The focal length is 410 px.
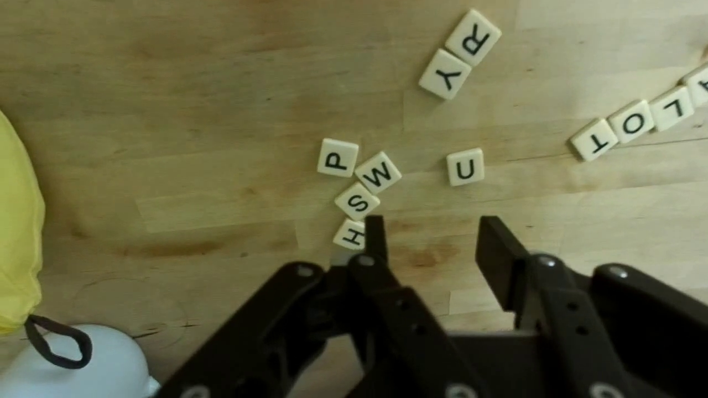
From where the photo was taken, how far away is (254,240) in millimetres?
237

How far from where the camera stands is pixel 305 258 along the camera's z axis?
9.76 inches

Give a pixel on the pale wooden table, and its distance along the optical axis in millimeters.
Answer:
[221,83], 187 millimeters

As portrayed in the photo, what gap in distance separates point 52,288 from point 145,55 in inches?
6.38

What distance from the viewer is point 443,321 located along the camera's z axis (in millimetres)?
289

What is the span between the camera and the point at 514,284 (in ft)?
0.440

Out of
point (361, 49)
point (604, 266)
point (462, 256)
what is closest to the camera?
point (604, 266)

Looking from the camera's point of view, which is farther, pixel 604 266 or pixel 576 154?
pixel 576 154

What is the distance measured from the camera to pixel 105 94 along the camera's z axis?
0.609 ft

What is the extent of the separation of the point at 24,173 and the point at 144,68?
7.6 cm

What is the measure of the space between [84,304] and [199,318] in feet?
0.226

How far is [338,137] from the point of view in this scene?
0.677 ft

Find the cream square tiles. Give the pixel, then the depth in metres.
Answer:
[466,167], 0.217 metres

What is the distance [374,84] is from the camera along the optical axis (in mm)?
193

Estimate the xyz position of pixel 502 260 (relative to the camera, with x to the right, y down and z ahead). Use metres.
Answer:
(0.051, 0.021, 0.141)

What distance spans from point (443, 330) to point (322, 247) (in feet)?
0.525

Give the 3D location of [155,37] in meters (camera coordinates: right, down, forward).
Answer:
(-0.087, -0.070, 0.175)

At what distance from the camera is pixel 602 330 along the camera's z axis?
88 mm

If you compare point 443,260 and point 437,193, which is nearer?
point 437,193
